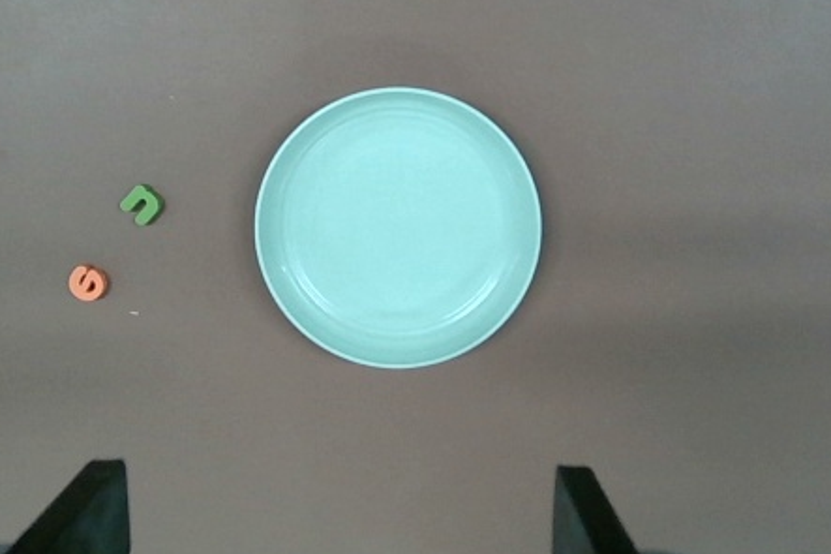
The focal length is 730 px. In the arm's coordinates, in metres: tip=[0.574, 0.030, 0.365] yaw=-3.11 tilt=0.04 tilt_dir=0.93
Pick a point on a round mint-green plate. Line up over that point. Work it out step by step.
Round mint-green plate: pixel (396, 203)
Spot straight below the gripper: (388, 224)
Offset right in the image ≈ 0.006 m
Offset up in the image ≈ 0.015 m
Image right, in the arm's axes = (cos(yaw), sin(yaw)) = (cos(-3.11), sin(-3.11)) = (-1.000, -0.032)
Image up, in the arm's axes = (-sin(yaw), cos(yaw)) = (0.032, -1.000)
Move = offset right × image right + offset up × image up = 0.006 × (-1.000, -0.032) + 0.015 × (0.032, -1.000) = (-0.006, -0.015) m
New position = tip + move = (0.574, 0.030) + (-0.006, -0.015) = (0.568, 0.015) m
Distance to move = √((-0.006)² + (-0.015)²) = 0.016 m
Lined up before moving (within 0.02 m)? 0.016 < 0.02, so yes
